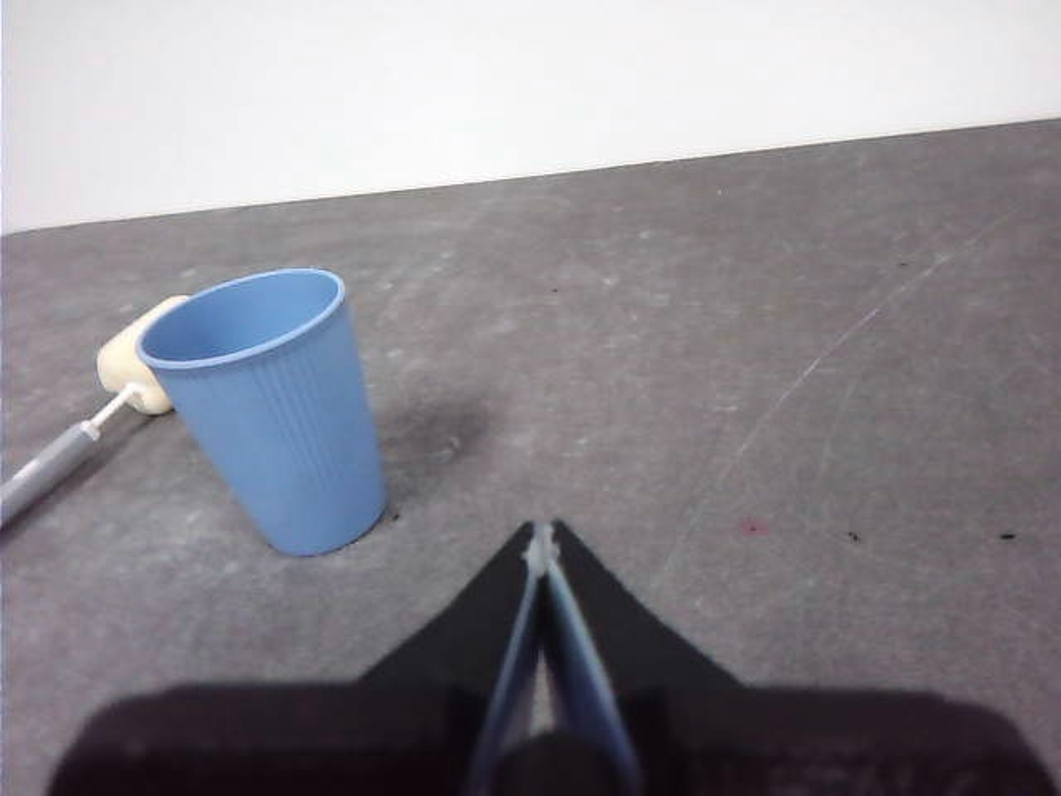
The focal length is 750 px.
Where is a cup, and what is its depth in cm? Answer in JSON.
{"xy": [284, 407], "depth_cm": 27.7}
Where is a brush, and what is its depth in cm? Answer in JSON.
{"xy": [92, 431], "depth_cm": 41.8}
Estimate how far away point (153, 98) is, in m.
0.80
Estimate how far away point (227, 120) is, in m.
0.80
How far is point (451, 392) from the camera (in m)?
0.43
